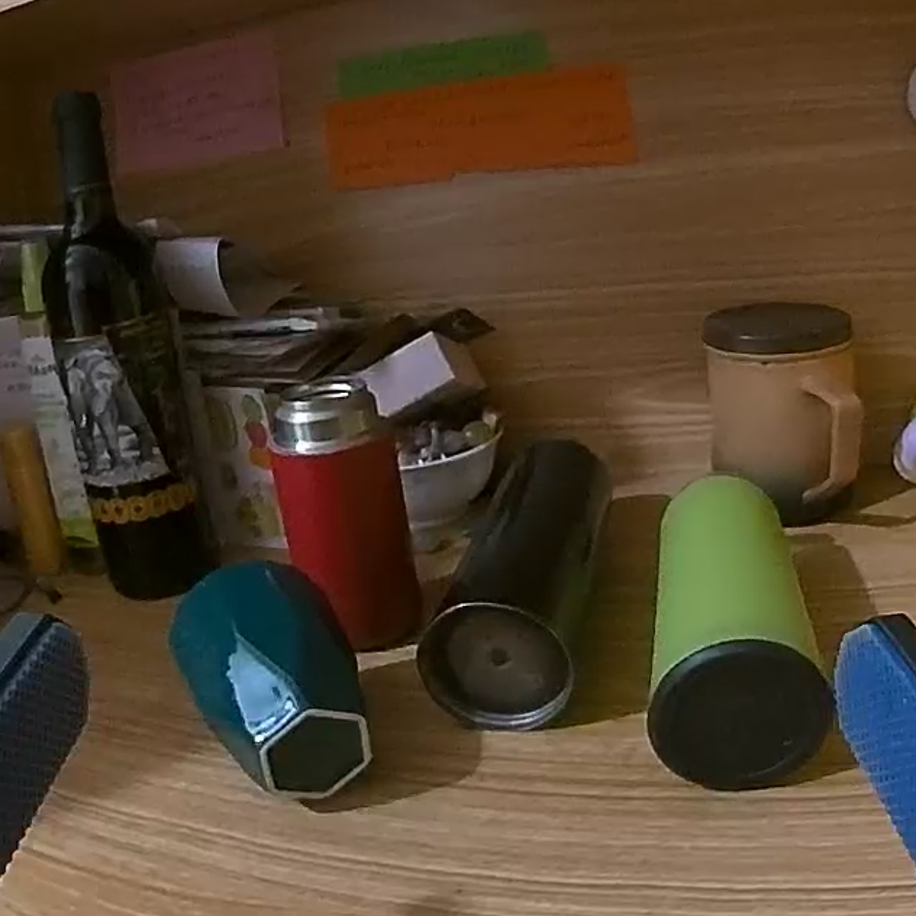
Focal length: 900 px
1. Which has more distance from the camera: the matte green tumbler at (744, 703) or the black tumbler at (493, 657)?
black tumbler
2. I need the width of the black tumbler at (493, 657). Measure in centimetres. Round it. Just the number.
6
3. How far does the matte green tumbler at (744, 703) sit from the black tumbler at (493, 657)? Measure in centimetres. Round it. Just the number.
11
